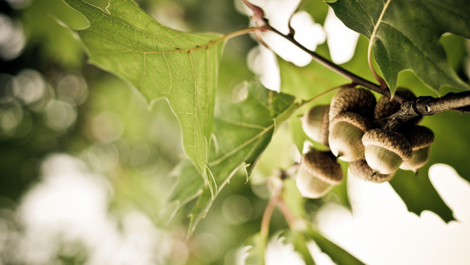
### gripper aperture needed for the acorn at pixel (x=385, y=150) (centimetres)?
1.6 centimetres.

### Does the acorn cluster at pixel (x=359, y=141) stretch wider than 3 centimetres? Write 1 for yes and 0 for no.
1

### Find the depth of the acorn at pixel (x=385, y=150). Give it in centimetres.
9.9 centimetres.

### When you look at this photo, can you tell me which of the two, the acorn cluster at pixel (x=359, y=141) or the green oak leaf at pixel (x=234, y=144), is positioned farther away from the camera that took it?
The green oak leaf.

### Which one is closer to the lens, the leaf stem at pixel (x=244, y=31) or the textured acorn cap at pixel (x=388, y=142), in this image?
The textured acorn cap.

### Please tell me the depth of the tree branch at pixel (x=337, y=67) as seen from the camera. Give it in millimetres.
122 millimetres.

